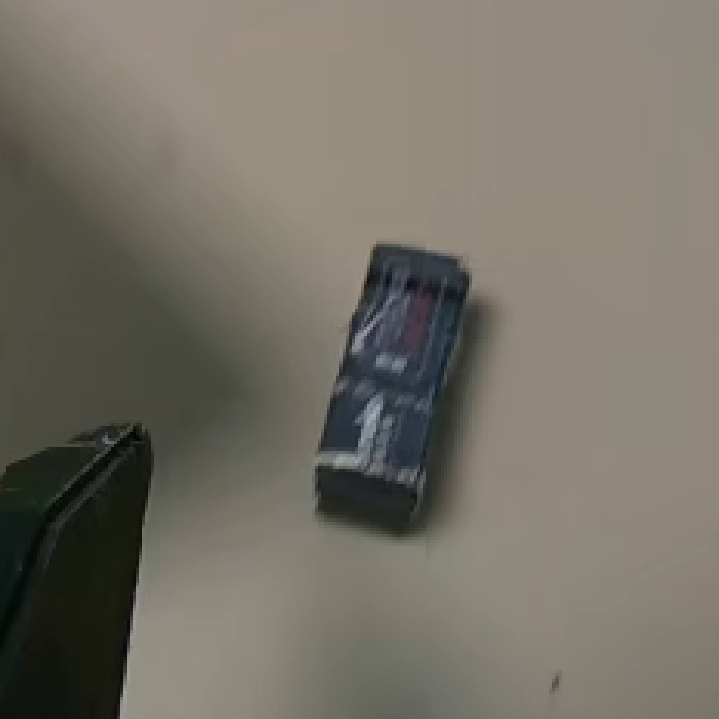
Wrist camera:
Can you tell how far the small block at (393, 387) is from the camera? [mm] 179 mm.
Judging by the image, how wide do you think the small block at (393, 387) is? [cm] 1.6 cm.
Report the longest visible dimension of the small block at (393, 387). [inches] 1.7 in.
